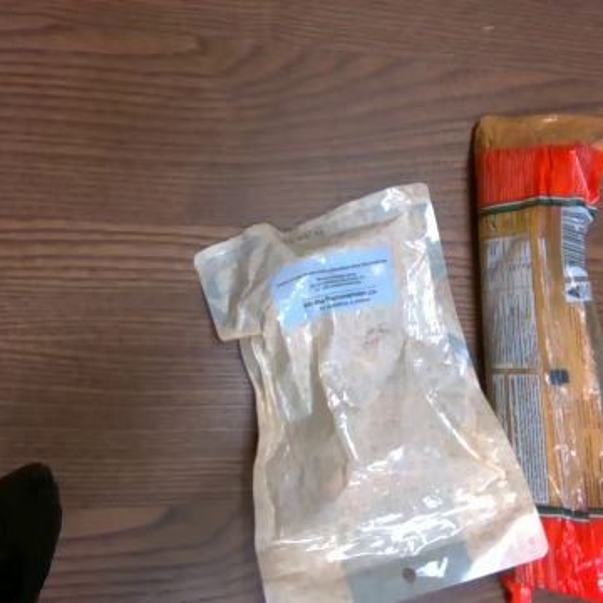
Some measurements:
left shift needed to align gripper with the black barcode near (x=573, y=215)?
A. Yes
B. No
B. No
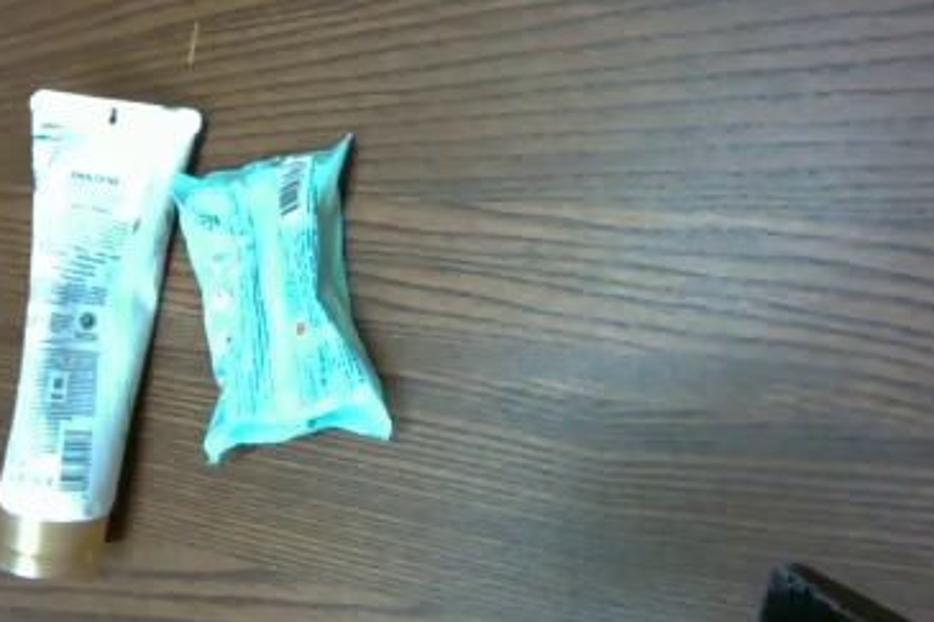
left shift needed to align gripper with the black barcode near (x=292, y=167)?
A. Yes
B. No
A. Yes
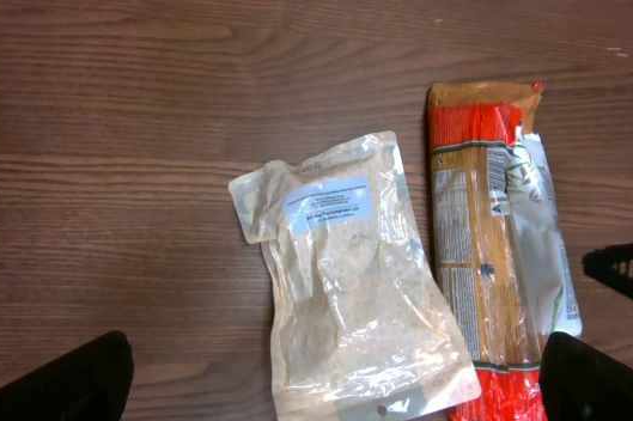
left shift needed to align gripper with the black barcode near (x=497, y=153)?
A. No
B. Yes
A. No
